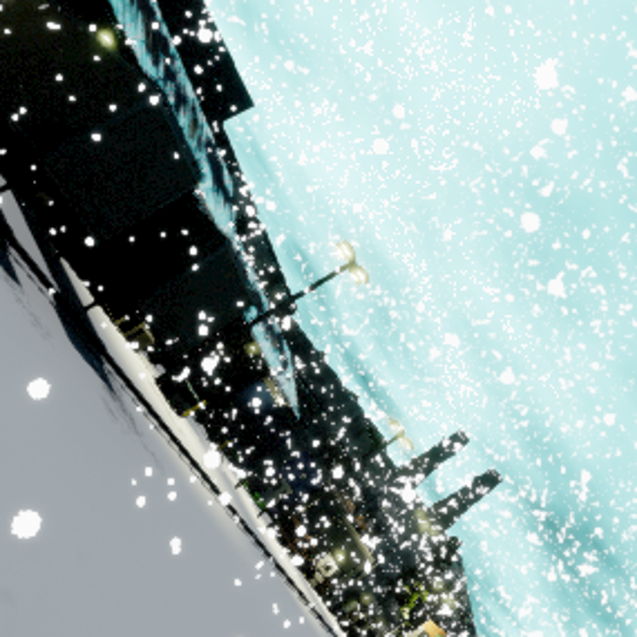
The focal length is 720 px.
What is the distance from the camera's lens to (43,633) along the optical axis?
7.14m

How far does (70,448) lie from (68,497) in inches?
73.1

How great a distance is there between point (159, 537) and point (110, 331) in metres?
12.4

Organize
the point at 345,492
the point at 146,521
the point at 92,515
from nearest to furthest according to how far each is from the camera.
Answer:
1. the point at 92,515
2. the point at 146,521
3. the point at 345,492

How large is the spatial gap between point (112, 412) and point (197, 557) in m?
4.00

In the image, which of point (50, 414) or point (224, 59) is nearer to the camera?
point (50, 414)

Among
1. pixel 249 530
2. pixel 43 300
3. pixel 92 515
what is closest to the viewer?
pixel 92 515

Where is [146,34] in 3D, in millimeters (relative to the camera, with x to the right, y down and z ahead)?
(-6269, -10596, 26575)

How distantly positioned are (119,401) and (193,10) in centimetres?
1852

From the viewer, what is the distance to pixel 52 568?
8325 mm

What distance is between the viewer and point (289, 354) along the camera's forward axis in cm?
5937

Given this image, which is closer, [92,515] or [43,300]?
[92,515]

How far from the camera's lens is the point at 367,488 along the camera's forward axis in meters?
66.3

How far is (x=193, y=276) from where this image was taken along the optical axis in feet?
62.6

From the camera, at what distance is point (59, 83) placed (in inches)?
632

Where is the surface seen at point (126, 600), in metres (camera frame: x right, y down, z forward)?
(-2.51, 3.72, 10.22)

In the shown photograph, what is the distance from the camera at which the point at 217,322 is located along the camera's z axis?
67.9 feet

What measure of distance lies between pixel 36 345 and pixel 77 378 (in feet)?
6.80

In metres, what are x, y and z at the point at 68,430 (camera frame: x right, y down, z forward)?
(-4.14, 1.82, 12.74)

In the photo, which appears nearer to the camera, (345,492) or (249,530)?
(249,530)

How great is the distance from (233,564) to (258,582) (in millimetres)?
3854

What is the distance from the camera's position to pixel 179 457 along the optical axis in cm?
2599

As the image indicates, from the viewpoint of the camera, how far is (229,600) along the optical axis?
18.1 metres
